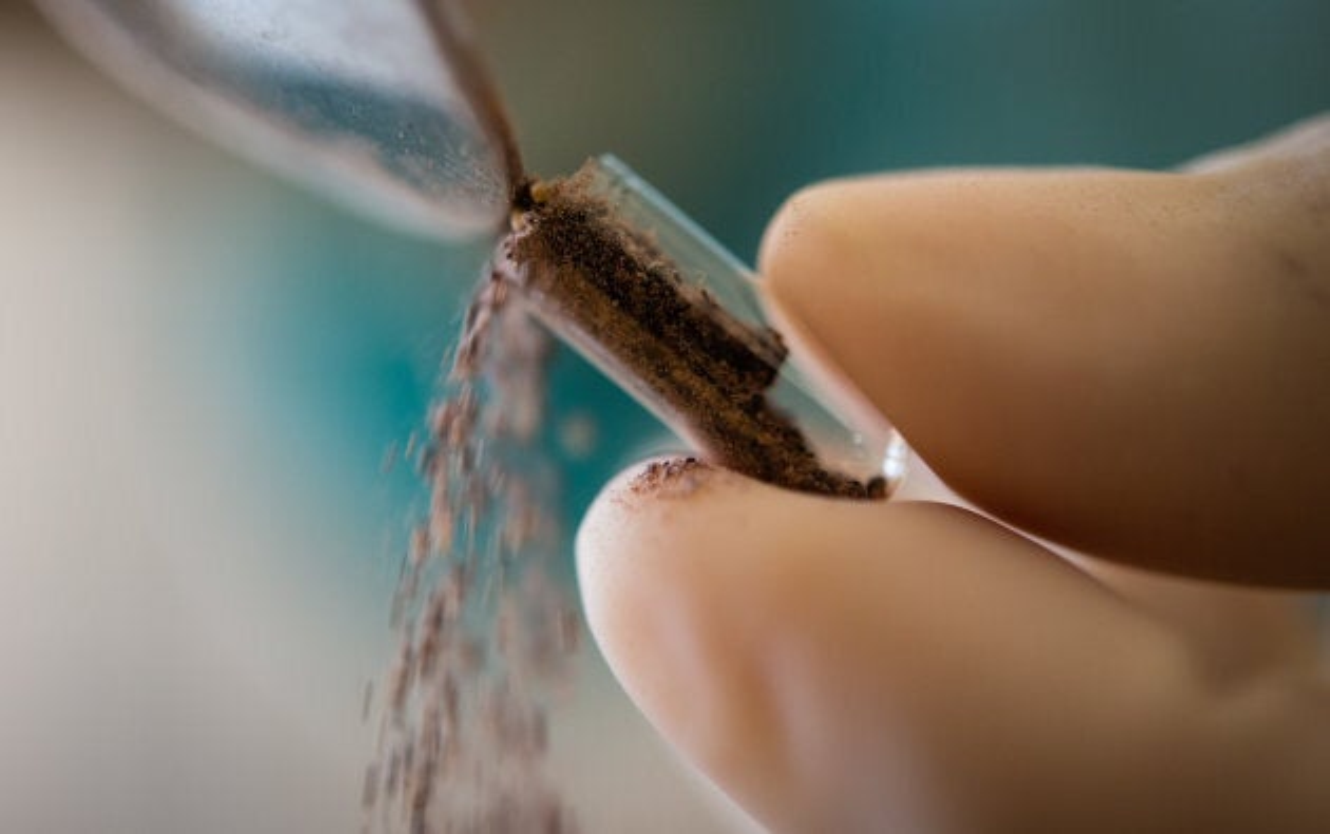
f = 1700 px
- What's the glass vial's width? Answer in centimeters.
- 0.8 centimetres
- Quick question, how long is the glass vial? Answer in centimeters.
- 2.1 centimetres
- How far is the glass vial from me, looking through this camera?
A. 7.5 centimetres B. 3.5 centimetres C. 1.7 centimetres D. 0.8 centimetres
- A.
